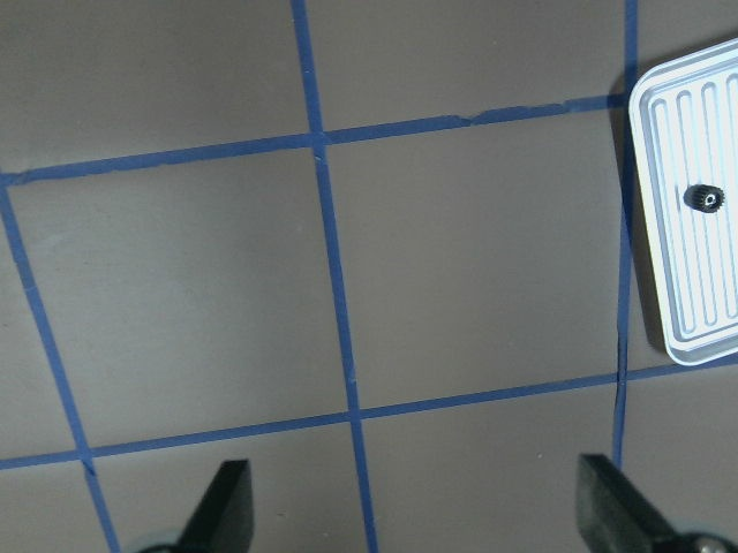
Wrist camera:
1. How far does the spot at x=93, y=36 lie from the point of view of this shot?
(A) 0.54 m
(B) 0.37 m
(B) 0.37 m
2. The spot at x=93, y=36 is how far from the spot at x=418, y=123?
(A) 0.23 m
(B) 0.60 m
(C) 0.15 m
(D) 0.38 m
(A) 0.23 m
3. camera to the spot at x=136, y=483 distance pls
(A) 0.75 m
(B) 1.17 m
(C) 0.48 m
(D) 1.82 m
(C) 0.48 m
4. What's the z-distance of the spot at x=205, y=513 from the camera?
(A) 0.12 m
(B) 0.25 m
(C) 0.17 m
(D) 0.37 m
(A) 0.12 m
